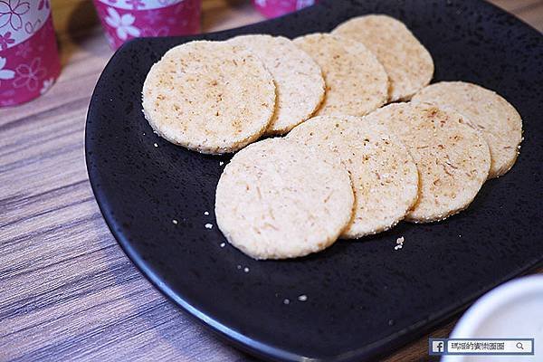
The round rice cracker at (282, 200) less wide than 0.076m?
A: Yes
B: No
A

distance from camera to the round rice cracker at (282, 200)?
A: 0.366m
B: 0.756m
A

